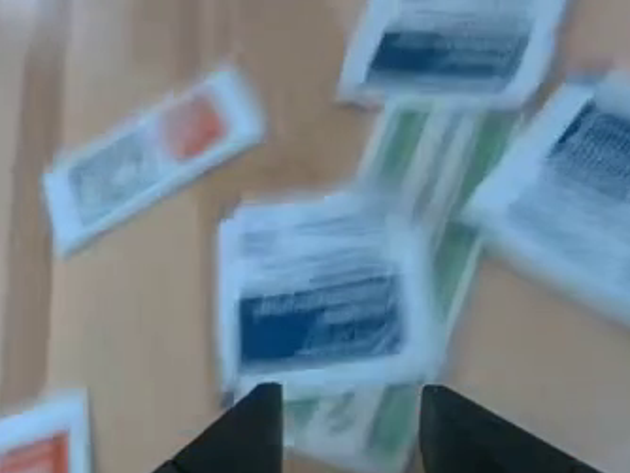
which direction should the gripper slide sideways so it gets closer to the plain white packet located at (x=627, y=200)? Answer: Right
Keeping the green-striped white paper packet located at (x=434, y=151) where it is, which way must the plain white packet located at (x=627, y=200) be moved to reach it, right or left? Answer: Left
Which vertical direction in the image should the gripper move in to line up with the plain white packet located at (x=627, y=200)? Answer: Up
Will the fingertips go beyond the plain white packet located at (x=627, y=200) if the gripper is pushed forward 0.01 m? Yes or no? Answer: No
